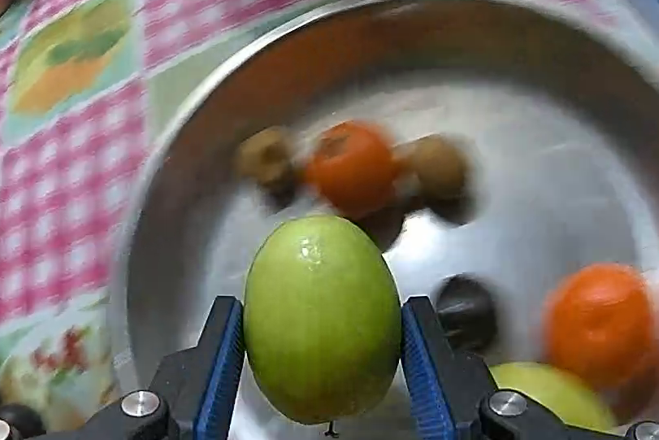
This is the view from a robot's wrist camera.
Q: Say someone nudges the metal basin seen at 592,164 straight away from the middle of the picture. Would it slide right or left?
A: right
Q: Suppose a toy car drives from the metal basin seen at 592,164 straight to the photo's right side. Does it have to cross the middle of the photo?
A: no
